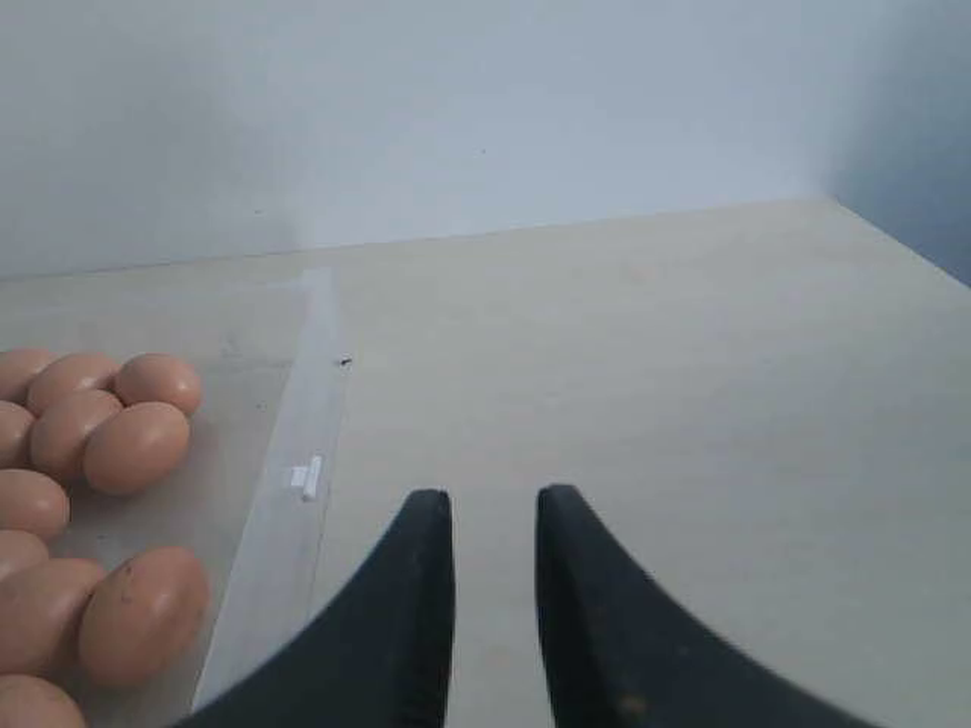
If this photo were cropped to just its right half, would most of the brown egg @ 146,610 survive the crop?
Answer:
no
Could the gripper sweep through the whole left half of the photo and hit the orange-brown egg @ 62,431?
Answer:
yes
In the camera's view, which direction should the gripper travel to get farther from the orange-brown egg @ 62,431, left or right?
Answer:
right
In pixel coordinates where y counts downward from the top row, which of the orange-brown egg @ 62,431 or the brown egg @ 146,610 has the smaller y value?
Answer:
the orange-brown egg
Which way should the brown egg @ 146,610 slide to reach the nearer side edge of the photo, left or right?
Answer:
left
